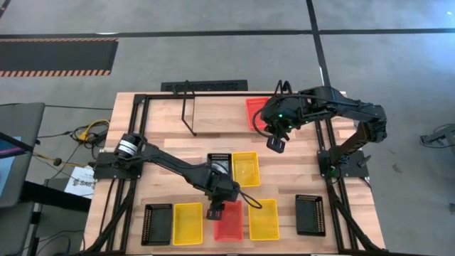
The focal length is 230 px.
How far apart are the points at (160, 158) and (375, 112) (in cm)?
61.1
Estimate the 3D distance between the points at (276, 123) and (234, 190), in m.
0.27
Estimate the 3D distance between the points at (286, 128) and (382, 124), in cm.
25.7
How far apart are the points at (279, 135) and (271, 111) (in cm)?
12.4
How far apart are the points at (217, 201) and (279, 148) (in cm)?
34.6
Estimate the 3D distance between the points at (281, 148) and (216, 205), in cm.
35.1
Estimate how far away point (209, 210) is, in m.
0.83
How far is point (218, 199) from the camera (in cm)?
84.0
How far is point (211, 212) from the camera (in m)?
0.82
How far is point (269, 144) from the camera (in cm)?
65.3
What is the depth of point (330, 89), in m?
0.55
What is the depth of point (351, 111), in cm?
56.6
